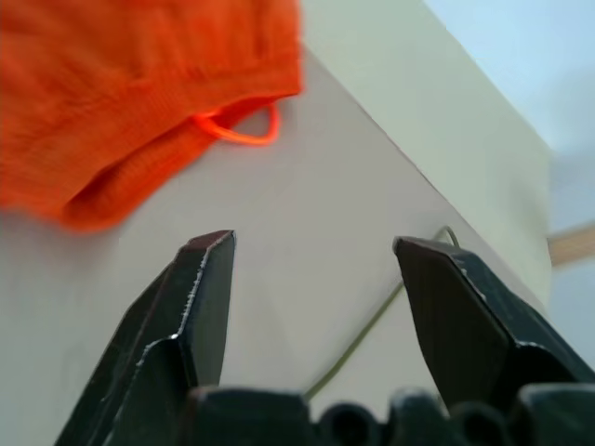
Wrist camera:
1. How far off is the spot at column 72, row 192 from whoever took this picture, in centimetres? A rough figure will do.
14 centimetres
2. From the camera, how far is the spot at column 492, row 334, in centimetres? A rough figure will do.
6 centimetres
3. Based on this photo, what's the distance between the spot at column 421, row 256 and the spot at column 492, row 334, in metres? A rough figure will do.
0.03 metres
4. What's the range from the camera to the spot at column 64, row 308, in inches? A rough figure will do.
6 inches
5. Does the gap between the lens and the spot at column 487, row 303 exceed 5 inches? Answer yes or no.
no
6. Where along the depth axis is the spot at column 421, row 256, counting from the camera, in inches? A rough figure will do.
3 inches
